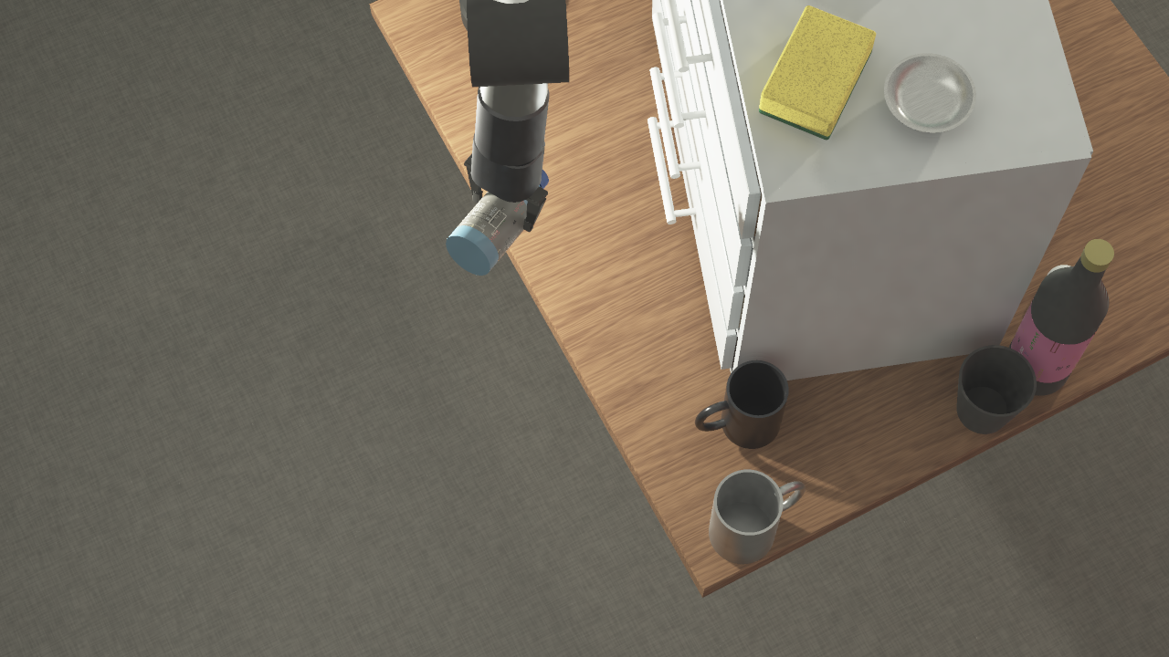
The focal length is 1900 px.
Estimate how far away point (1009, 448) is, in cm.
310.9
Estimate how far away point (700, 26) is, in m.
1.968
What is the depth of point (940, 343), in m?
2.174
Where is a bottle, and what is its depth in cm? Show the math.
Position in the image: (488, 232)
Endpoints: (459, 265), (512, 202)
Apparent size = √((512 - 459)² + (265 - 202)²) = 82 px
Real size ≈ 8.1 cm
Distance from the camera = focal length × real size / apparent size = 1900 × 8.1 / 82 = 187.7 cm
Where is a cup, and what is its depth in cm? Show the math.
Position in the image: (994, 388)
Endpoints: (958, 414), (1024, 358)
Apparent size = √((1024 - 958)² + (414 - 358)²) = 87 px
Real size ≈ 9.6 cm
Distance from the camera = focal length × real size / apparent size = 1900 × 9.6 / 87 = 209.7 cm
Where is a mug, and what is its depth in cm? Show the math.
Position in the image: (750, 405)
Endpoints: (730, 440), (763, 361)
Apparent size = √((763 - 730)² + (440 - 361)²) = 86 px
Real size ≈ 10.1 cm
Distance from the camera = focal length × real size / apparent size = 1900 × 10.1 / 86 = 223.1 cm
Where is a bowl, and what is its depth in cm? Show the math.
Position in the image: (930, 93)
Endpoints: (884, 93), (975, 93)
Apparent size = 975 - 884 = 91 px
Real size ≈ 8.6 cm
Distance from the camera = focal length × real size / apparent size = 1900 × 8.6 / 91 = 179.6 cm
